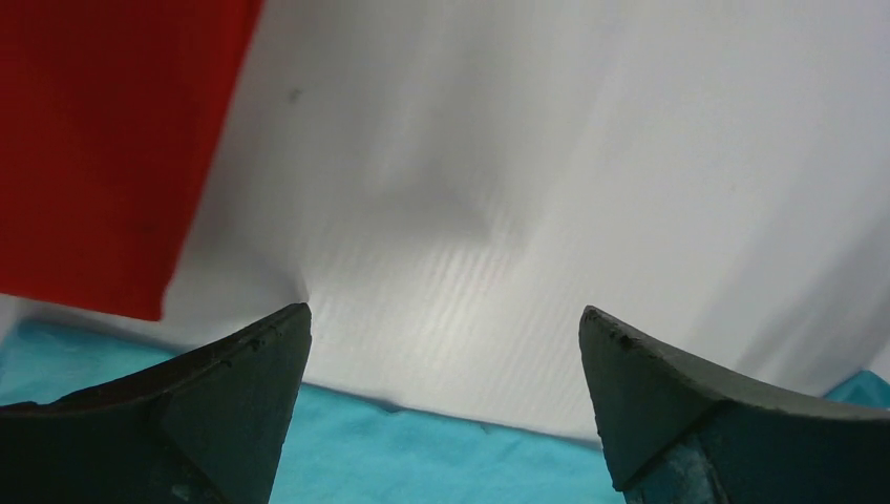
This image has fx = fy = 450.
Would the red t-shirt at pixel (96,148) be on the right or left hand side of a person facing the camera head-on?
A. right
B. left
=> A.
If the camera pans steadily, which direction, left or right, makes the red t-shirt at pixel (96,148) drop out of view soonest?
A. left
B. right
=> B.
